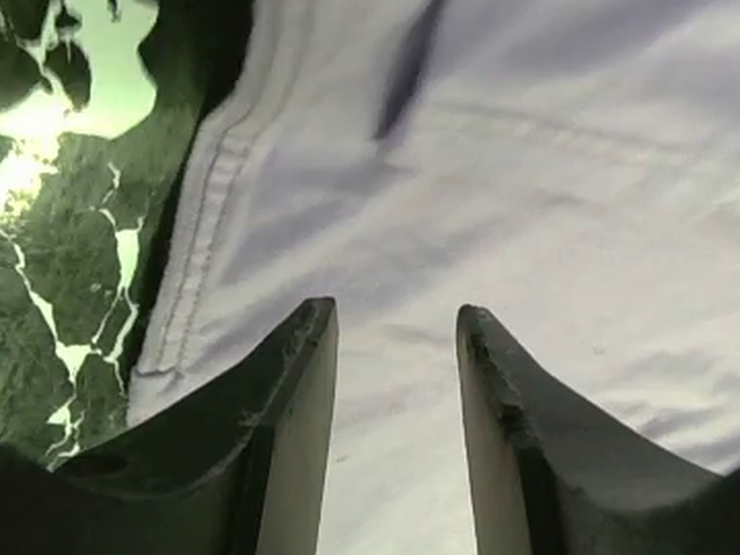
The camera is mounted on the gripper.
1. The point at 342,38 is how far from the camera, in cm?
roughly 16.9 cm
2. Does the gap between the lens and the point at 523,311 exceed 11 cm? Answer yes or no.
yes
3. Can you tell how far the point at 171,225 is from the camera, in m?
roughly 0.184 m
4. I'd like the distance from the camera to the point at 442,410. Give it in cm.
roughly 26.7 cm
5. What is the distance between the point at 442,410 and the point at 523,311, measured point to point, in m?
roughly 0.043 m
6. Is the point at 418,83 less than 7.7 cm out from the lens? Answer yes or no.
no
